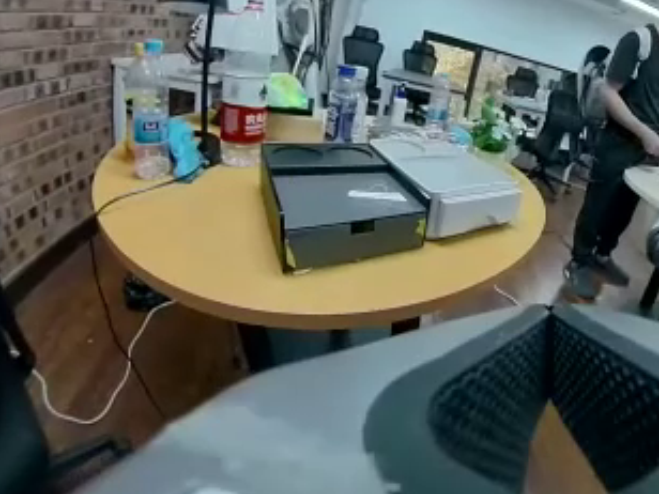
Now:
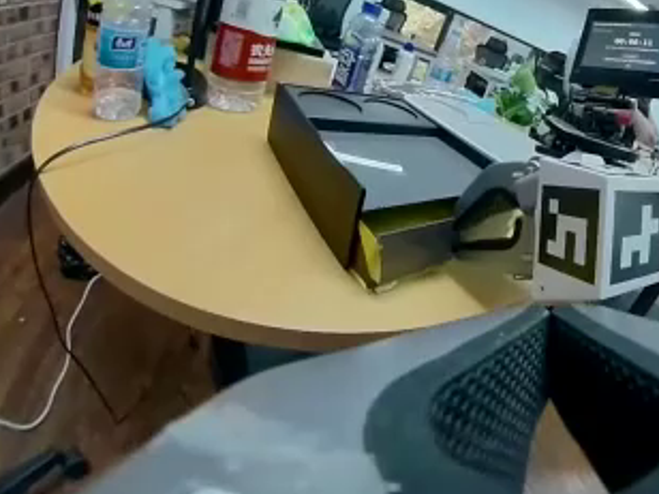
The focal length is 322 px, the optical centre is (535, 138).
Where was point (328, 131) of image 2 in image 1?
[295, 176]
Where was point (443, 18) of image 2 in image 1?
[473, 55]
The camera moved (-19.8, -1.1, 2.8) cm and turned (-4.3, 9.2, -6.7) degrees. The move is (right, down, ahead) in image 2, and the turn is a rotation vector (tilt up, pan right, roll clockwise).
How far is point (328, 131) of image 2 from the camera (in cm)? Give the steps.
In image 1: (295, 176)
Lens distortion: too large to triangulate
Depth by eye ≈ 31.9 cm
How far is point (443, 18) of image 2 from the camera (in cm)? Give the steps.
In image 1: (473, 55)
Lens distortion: too large to triangulate
Depth by eye ≈ 410.0 cm
